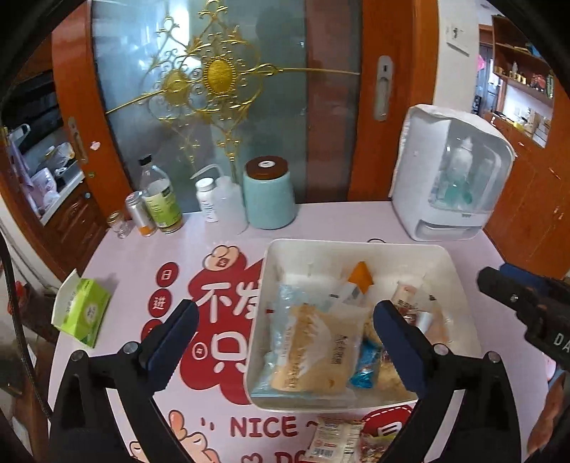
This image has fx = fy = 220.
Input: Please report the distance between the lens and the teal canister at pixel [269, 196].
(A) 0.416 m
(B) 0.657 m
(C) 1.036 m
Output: (A)
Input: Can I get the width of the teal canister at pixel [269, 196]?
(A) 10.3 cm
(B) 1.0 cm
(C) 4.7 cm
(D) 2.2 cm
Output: (A)
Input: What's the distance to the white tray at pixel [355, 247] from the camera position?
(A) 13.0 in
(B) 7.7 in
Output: (A)
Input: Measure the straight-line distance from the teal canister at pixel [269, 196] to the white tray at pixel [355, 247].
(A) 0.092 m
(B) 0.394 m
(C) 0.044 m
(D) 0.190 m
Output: (D)
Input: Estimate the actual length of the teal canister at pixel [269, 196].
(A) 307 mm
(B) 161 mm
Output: (B)
